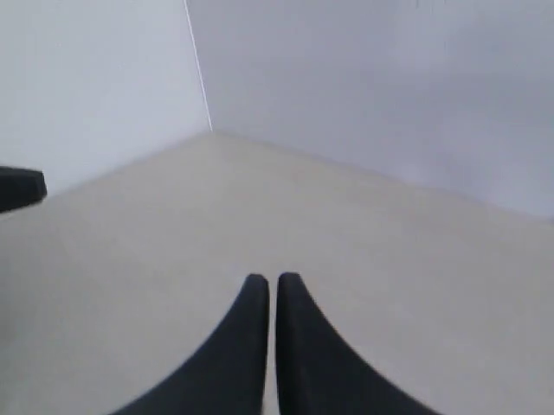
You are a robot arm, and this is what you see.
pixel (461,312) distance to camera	48.4 cm
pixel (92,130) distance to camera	90.7 cm
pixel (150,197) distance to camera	85.2 cm
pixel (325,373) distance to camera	7.0 cm
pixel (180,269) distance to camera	62.7 cm
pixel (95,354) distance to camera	50.0 cm
